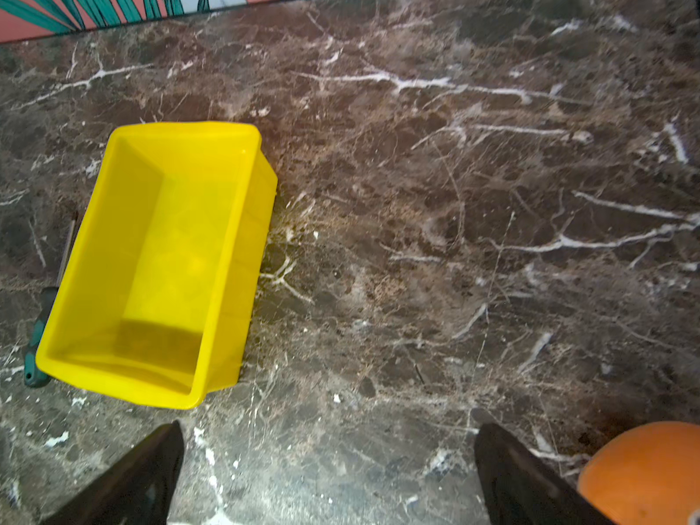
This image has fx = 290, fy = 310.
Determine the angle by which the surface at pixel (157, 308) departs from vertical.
87°
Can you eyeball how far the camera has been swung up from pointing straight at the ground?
18°
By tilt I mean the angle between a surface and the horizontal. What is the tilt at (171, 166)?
82°
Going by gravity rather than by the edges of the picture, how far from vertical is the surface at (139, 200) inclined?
1°
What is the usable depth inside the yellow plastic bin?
73 mm
